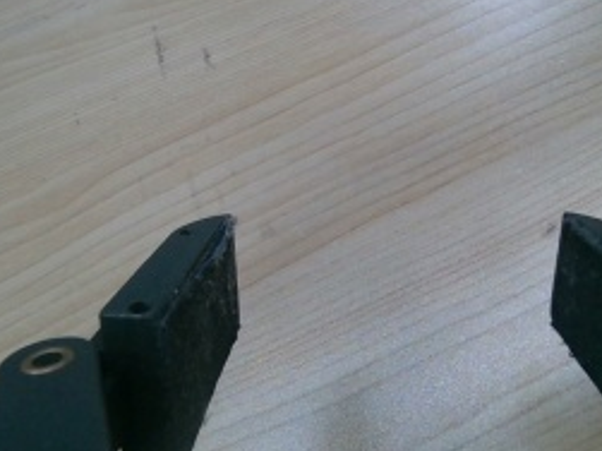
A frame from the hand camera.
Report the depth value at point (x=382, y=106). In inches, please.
8 in.

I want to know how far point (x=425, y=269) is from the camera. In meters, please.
Estimated at 0.16 m.

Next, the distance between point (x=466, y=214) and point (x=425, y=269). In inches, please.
About 1 in.

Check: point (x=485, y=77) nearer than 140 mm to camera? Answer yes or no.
No

